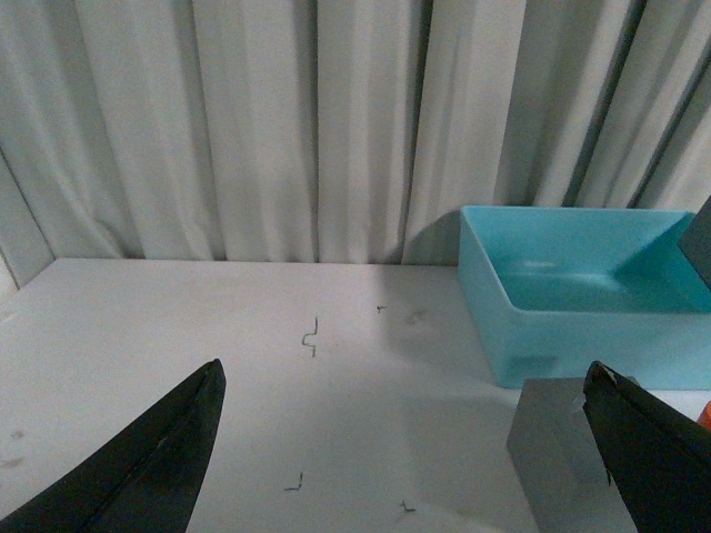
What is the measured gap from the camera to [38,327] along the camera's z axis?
529mm

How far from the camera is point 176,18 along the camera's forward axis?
47.5 centimetres

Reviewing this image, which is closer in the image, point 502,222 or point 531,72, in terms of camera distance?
point 531,72

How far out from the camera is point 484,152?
55.1 cm

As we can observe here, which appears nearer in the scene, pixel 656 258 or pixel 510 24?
pixel 510 24

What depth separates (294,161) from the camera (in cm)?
56.4

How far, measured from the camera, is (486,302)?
19.10 inches

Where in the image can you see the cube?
(561,455)

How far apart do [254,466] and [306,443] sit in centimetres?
4.8

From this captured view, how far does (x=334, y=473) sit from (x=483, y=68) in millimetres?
440

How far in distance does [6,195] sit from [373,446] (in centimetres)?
56.6

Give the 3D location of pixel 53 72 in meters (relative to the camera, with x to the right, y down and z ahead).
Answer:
(-0.352, -0.234, 0.513)

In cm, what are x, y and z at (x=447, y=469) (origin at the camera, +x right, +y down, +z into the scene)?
(7.8, 16.6, 37.4)

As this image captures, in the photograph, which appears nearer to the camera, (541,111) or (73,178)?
(541,111)

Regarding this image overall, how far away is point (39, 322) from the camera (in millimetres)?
537

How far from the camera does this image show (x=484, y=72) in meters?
0.489

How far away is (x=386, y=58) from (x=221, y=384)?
0.473 metres

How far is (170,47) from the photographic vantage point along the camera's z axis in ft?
1.605
